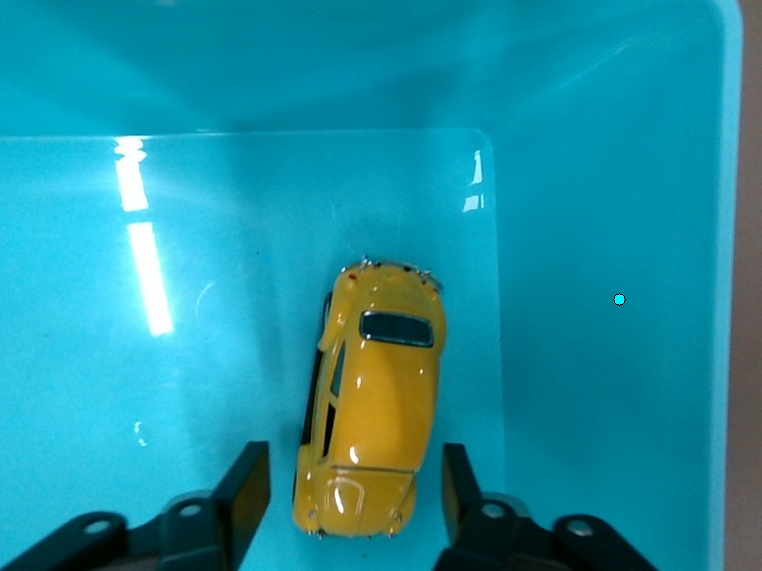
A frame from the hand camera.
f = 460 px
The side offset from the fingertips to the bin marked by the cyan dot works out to 8 cm right.
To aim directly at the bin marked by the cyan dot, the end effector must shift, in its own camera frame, up.
